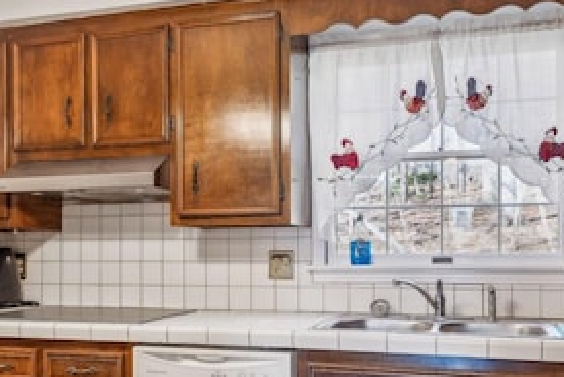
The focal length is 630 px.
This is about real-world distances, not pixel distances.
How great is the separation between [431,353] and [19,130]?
2075 mm

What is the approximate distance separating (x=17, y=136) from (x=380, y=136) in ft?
5.30

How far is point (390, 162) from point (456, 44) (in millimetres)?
536

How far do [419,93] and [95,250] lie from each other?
1.69 meters

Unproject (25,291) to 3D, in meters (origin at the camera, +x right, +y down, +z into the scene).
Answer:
(-1.28, 0.53, 3.16)

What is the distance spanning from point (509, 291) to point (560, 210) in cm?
38

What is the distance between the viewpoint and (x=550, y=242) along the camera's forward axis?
247 cm

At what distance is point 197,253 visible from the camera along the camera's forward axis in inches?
115

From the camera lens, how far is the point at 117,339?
2.29 m

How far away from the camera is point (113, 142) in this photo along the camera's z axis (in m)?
2.77

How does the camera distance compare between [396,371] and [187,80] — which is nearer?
[396,371]

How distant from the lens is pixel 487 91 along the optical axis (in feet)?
8.38

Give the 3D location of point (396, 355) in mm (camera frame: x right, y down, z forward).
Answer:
(373, 544, 1967)

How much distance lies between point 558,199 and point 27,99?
7.58 feet

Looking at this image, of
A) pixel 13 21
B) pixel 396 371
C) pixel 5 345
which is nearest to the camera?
pixel 396 371

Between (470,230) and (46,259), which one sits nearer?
(470,230)

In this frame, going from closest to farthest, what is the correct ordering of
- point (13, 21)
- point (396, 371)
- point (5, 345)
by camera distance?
point (396, 371)
point (5, 345)
point (13, 21)

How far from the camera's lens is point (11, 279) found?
3.01 m

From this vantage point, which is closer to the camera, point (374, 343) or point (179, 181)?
point (374, 343)

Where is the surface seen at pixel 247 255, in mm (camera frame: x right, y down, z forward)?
(-156, 313, 2857)

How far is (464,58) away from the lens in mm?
2591

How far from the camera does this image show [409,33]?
8.75 ft

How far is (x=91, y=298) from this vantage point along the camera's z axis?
3064 mm
